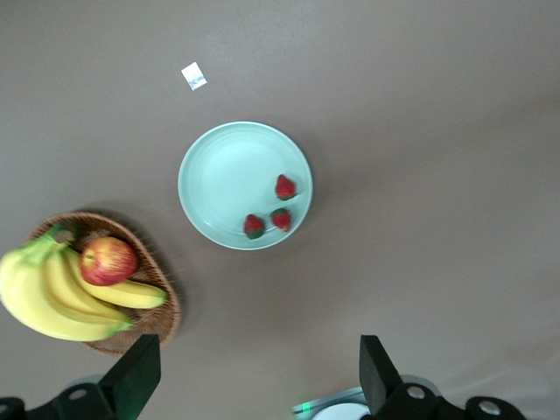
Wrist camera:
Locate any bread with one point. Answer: The camera can't see the bread from here.
Give the pixel coordinates of a plate. Answer: column 222, row 174
